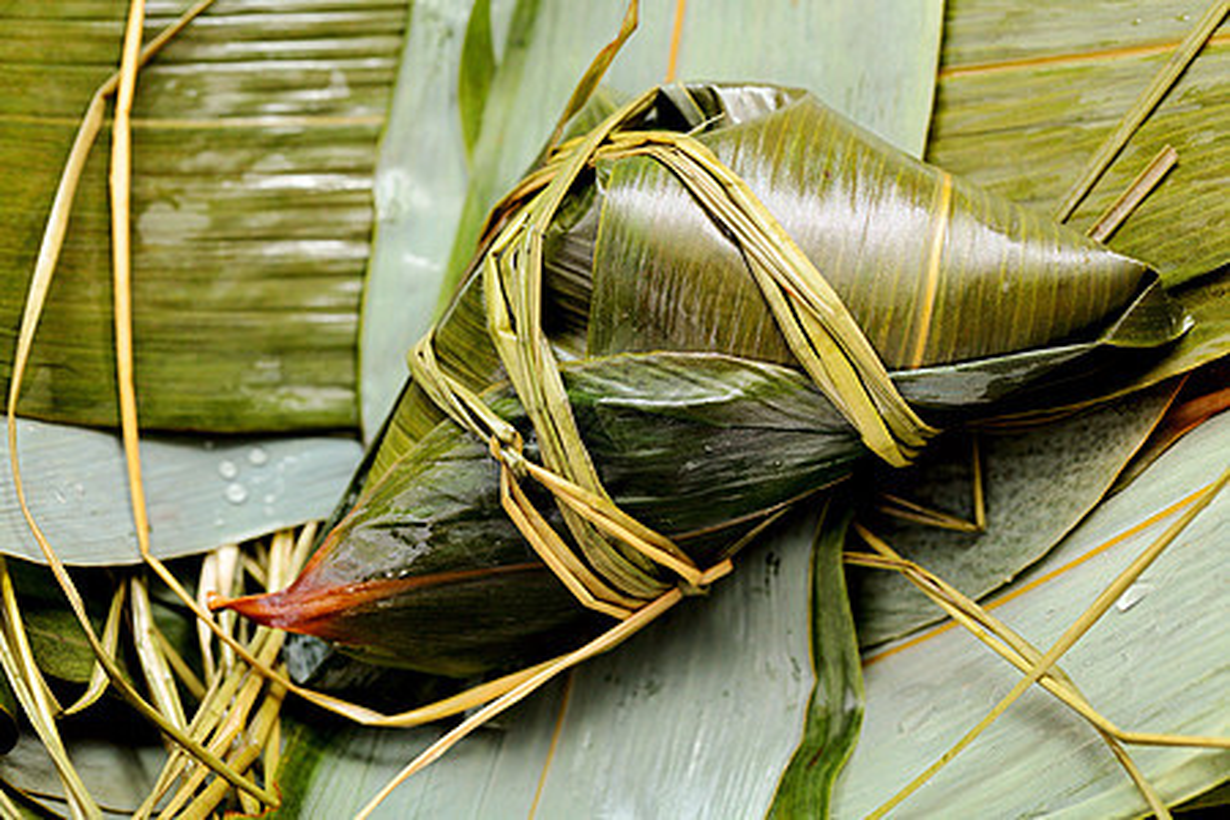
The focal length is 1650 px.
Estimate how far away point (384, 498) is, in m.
0.220
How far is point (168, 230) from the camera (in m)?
0.255
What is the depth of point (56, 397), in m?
0.252
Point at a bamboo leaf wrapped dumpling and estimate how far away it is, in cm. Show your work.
Pixel: (690, 373)
Edges: (230, 602), (1018, 209)
Apparent span = sqrt((1018 - 230)^2 + (602 - 209)^2) = 881 px
Actual span: about 11.3 cm
Depth = focal length * actual span / apparent span = 1650 * 11.3 / 881 = 21.2 cm
